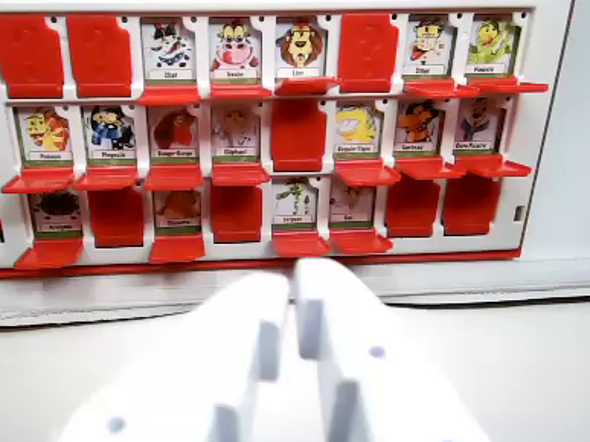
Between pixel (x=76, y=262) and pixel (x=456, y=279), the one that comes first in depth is pixel (x=76, y=262).
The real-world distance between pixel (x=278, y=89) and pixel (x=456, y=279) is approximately 0.15 m.
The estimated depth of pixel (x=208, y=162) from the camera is 0.27 m.
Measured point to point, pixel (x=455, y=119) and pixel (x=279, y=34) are 0.10 m apart.
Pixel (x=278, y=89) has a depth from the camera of 0.26 m.
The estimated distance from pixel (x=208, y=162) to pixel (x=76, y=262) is 0.09 m.
